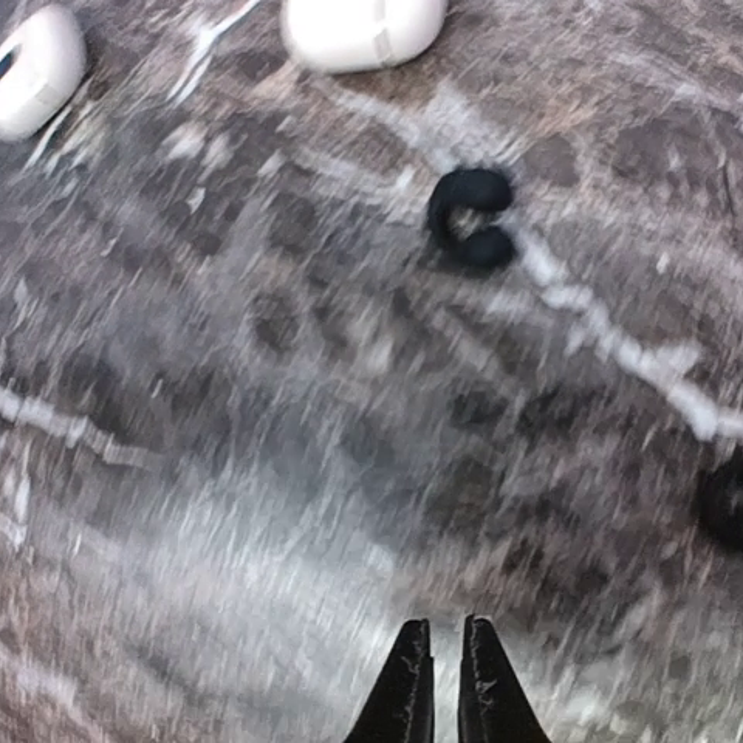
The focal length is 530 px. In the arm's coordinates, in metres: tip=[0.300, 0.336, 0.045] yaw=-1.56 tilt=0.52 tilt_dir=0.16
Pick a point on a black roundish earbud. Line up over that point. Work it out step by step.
Black roundish earbud: at (739, 494)
Where the gripper would land: (456, 587)
Offset right in the image ~ 0.070 m
Offset up in the image ~ 0.023 m
Image right, in the arm's axes = (cos(yaw), sin(yaw)) = (cos(-1.56), sin(-1.56)) = (0.011, -1.000)
Image up, in the arm's axes = (-sin(yaw), cos(yaw)) = (1.000, 0.011)
Move = offset right * image right + offset up * image up = 0.070 * (0.011, -1.000) + 0.023 * (1.000, 0.011) = (0.024, -0.070) m
Goal = tip + move = (0.300, 0.336) + (0.024, -0.070) = (0.324, 0.266) m
Length of the move = sqrt(0.024**2 + (-0.070)**2) = 0.074 m
Already lined up (within 0.02 m)? 0.074 >= 0.02, so no
